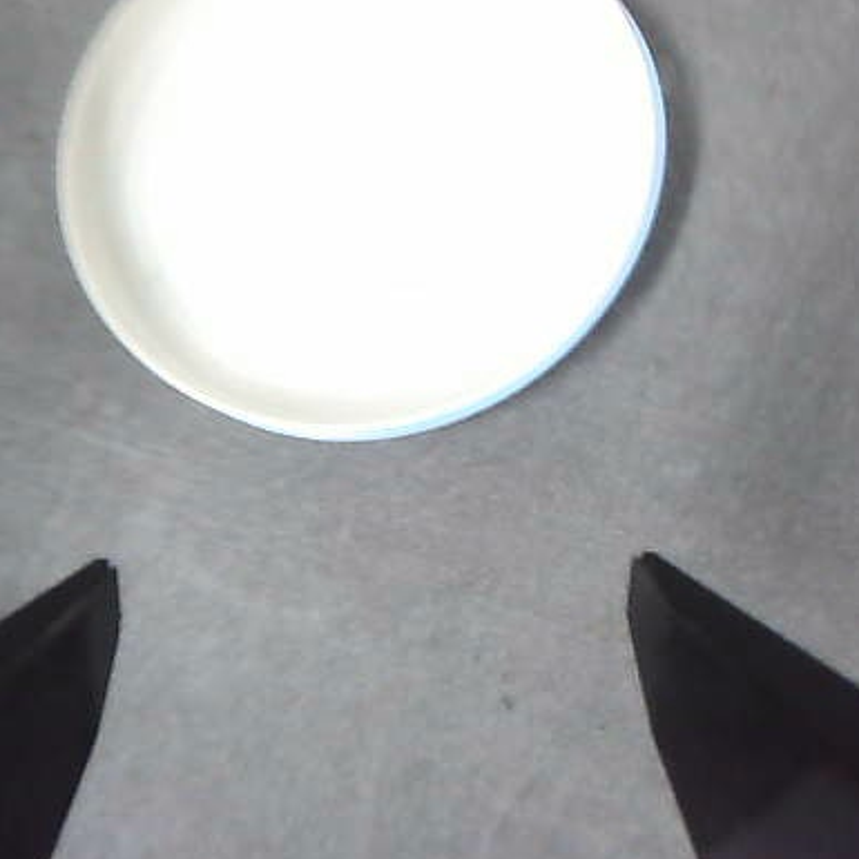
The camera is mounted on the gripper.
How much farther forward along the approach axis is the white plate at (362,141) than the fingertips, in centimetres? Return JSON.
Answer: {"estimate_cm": 26.6}
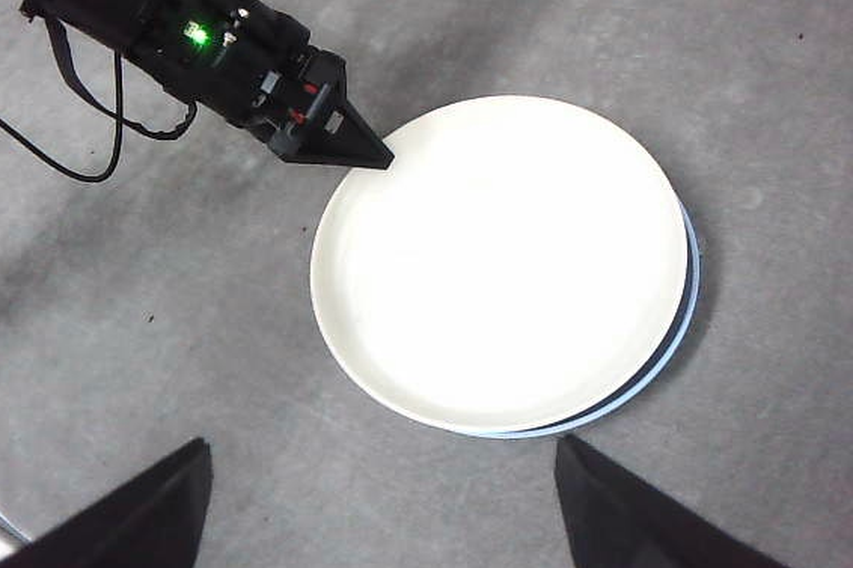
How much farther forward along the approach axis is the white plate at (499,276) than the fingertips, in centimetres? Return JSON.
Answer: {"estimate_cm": 27.5}
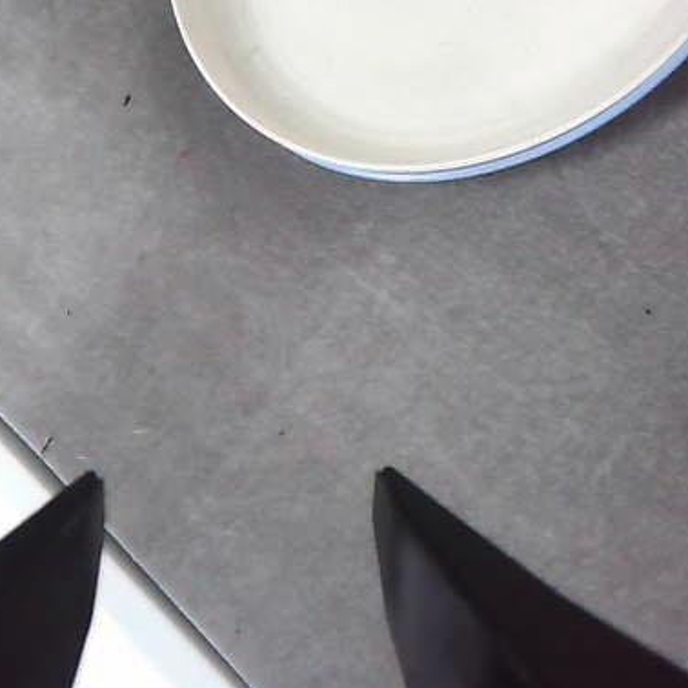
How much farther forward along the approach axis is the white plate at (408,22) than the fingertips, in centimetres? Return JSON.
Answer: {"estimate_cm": 21.2}
